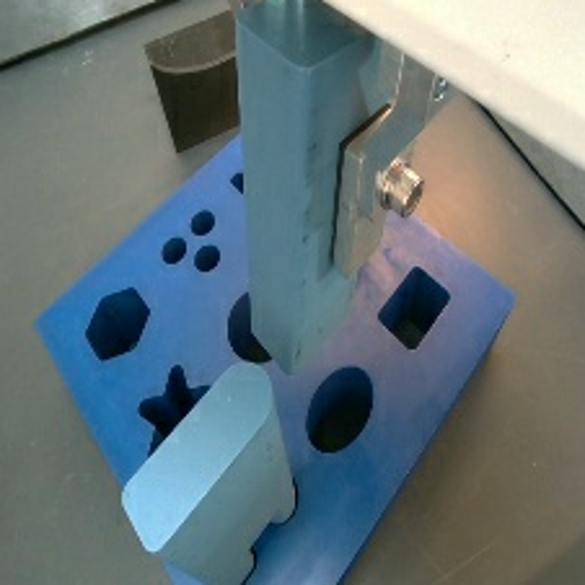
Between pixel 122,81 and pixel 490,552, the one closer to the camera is pixel 490,552.
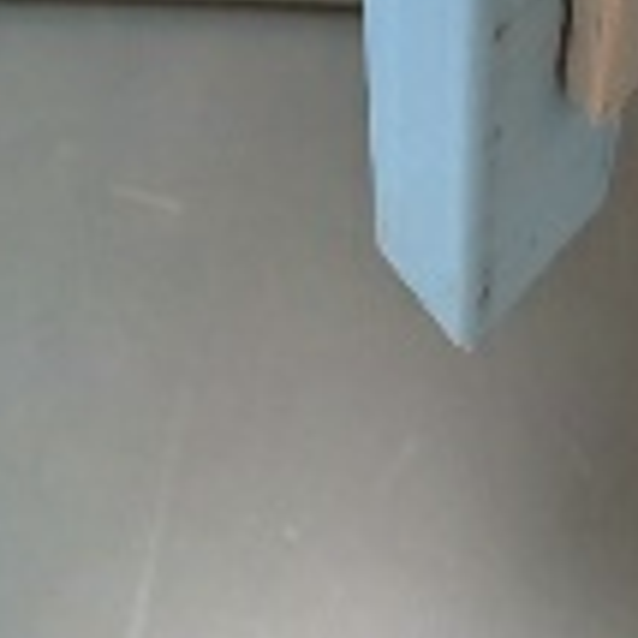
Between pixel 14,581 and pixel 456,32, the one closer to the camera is pixel 456,32.
